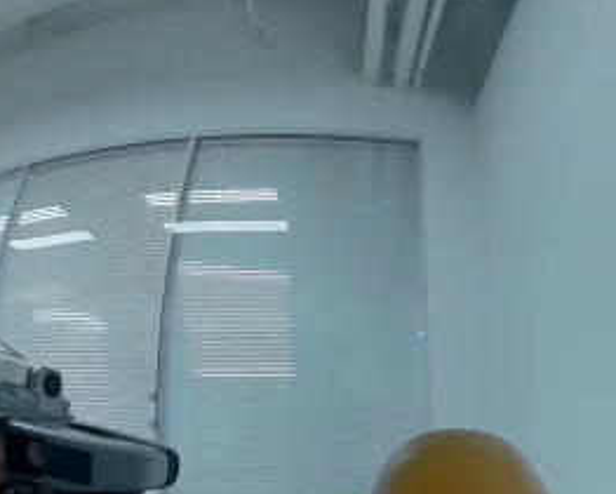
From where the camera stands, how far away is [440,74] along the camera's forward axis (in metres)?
2.060

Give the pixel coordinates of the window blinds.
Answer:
(290,339)

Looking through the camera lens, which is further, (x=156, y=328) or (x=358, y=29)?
(x=358, y=29)

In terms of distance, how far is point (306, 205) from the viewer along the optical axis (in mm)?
1787

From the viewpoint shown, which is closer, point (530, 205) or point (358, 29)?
point (530, 205)

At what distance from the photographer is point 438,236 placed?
1603 mm

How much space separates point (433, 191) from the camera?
1.709m

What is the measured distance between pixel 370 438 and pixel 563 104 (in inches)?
54.78

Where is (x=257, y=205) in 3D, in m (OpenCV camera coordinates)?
(-0.239, -0.194, 1.829)

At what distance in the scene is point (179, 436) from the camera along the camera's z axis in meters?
1.451

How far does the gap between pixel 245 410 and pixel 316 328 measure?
45.1 cm

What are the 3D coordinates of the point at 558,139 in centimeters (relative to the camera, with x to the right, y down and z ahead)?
(68.8, -36.2, 88.5)

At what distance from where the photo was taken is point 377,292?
61.05 inches

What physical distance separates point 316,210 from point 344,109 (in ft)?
2.107

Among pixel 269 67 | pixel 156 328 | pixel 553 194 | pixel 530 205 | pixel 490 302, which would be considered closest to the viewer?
pixel 553 194

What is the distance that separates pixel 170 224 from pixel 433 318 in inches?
52.28

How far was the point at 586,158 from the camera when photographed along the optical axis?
2.357ft

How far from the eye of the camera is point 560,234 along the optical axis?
2.687 feet
